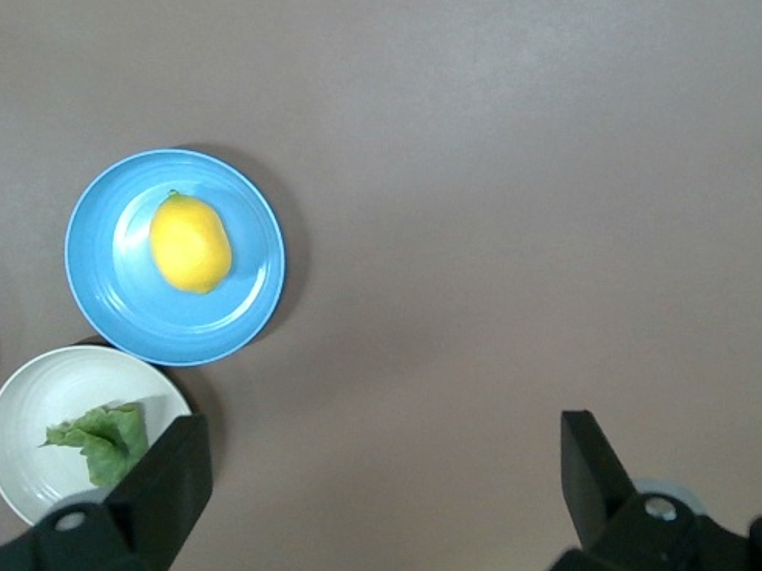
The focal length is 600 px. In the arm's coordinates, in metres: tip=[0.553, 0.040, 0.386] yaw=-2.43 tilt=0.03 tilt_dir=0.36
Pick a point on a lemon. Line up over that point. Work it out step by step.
Lemon: pixel (187, 238)
Going straight down, the gripper lands at: (420, 221)
Error right in the picture ≈ -0.193 m
Error up in the picture ≈ -0.003 m
Picture right, in the arm's axes = (cos(yaw), sin(yaw)) = (cos(-2.43), sin(-2.43)) = (-0.757, -0.653)
Picture up, in the arm's axes = (-sin(yaw), cos(yaw)) = (0.653, -0.757)
Move = error right * picture right + error up * picture up = -0.193 * (-0.757, -0.653) + (-0.003) * (0.653, -0.757) = (0.144, 0.128) m
Goal = tip + move = (0.553, 0.040) + (0.144, 0.128) = (0.697, 0.168) m
Length of the move = sqrt(0.144^2 + 0.128^2) = 0.193 m
Lined up before moving (within 0.02 m)? 0.193 >= 0.02, so no
